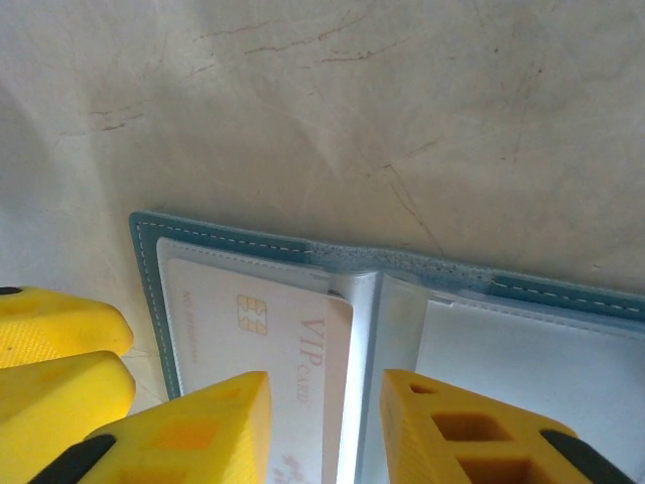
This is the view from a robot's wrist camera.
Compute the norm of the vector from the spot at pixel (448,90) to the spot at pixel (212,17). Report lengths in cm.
Approx. 5.7 centimetres.

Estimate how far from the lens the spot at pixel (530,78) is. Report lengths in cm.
Approx. 7.3 centimetres.

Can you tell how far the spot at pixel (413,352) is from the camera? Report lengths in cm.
Approx. 10.5 centimetres.

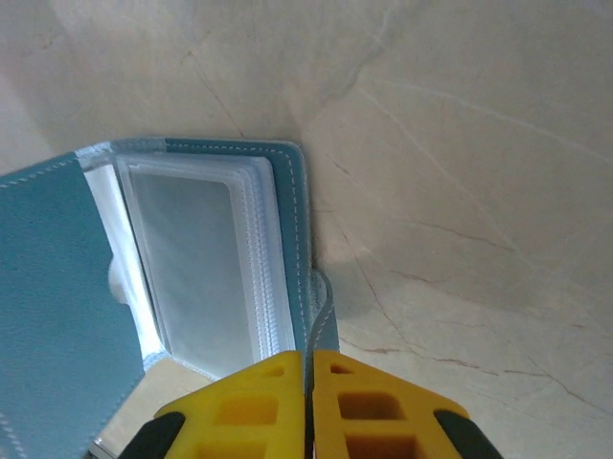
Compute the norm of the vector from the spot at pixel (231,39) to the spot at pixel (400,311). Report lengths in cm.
Approx. 9.3 centimetres.

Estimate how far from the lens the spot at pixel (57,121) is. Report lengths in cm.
Approx. 17.0 centimetres.

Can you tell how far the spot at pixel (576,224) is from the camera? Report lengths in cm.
Approx. 8.0 centimetres.

